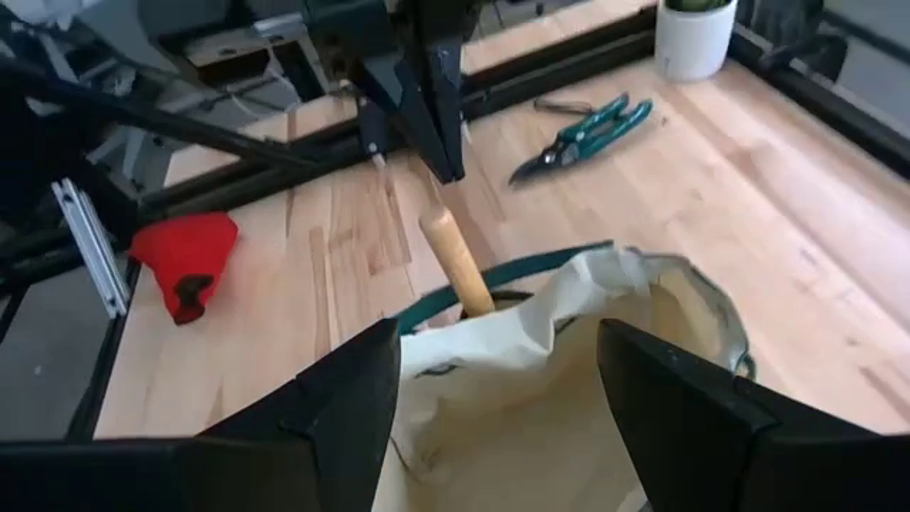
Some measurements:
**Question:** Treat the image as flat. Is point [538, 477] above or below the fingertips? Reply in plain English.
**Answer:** In the image, point [538, 477] is below the fingertips.

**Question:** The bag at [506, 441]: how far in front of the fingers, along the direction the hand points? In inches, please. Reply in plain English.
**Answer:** About 6.1 inches, forward only.

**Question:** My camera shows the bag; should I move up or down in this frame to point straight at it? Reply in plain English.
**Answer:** Needs to go down.

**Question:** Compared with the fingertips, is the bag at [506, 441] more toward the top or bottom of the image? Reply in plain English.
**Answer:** The bag at [506, 441] is nearer the bottom of the image than the fingertips.

